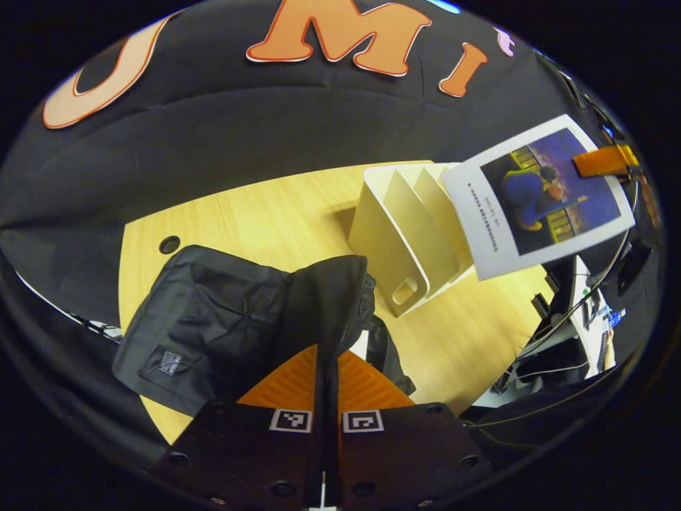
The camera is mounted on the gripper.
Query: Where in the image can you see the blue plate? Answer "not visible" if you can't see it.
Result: not visible
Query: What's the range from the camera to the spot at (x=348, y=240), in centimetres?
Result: roughly 53.0 centimetres
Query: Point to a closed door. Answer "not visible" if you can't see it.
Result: not visible
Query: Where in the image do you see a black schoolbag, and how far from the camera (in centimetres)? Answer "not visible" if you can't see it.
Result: (x=237, y=319), 32.9 centimetres
